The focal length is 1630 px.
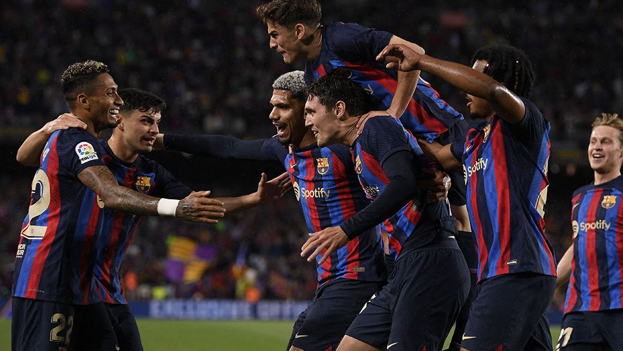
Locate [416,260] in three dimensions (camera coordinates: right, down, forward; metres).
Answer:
(0.62, 0.50, 9.56)

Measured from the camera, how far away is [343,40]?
11272 mm

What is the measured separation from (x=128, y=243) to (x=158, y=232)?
39.3m

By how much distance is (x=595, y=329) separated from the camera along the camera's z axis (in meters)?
11.7

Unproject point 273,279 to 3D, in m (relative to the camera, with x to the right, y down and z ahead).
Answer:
(-1.08, 2.96, 46.64)

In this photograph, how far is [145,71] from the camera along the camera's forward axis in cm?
5542

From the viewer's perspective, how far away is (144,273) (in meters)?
45.1

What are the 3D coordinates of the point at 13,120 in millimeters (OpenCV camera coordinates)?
(-9276, -1697, 50932)

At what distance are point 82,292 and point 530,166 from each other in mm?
3246

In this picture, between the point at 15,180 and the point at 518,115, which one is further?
the point at 15,180

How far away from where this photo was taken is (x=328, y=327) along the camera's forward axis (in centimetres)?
1016

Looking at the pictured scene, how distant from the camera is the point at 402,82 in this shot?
10.6 m

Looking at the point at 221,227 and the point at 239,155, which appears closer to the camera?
the point at 239,155

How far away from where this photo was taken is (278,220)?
178ft

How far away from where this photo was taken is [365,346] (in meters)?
9.54

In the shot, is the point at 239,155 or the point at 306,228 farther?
the point at 306,228

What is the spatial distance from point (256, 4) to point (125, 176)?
49.6 m

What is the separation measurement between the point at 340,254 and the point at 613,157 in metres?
3.08

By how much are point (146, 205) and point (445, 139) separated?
2.54 m

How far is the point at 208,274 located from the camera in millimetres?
46256

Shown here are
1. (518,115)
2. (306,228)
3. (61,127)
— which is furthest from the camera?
(306,228)

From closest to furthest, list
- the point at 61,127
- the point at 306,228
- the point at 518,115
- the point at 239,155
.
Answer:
the point at 518,115 → the point at 61,127 → the point at 239,155 → the point at 306,228

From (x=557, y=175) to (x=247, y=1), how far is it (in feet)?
43.3
